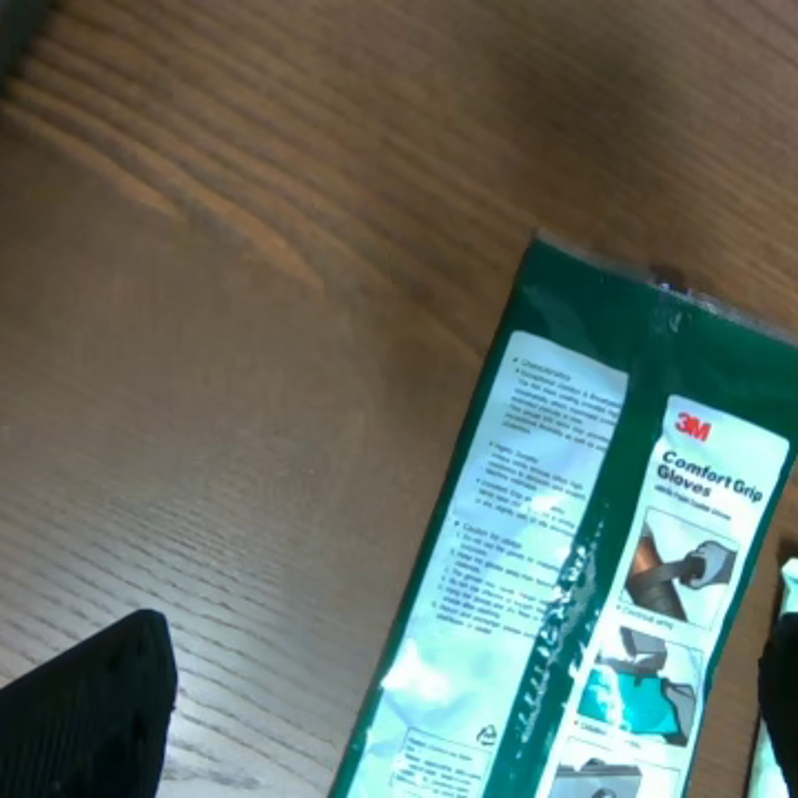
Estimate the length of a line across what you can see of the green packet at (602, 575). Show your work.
True span ~ 13.4 cm
Edges: (434, 515), (732, 622)
Apparent span = sqrt((732 - 434)**2 + (622 - 515)**2) = 317 px
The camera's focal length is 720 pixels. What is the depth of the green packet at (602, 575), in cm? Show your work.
Depth = focal length * true span / apparent span = 720 * 13.4 / 317 = 30.4 cm
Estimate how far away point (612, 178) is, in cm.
31.1
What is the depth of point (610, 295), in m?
0.300
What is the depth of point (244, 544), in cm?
27.6
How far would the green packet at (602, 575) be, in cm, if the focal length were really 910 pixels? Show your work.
Depth = focal length * true span / apparent span = 910 * 13.4 / 317 = 38.5 cm
